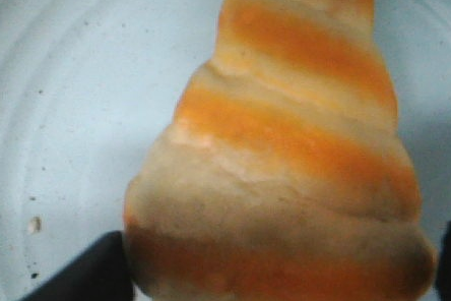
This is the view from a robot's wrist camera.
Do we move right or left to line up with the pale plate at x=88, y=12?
left

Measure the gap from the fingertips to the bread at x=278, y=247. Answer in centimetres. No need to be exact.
1 cm

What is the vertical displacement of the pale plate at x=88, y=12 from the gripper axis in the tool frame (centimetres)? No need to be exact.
up 5 cm

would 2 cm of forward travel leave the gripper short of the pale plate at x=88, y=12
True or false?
true

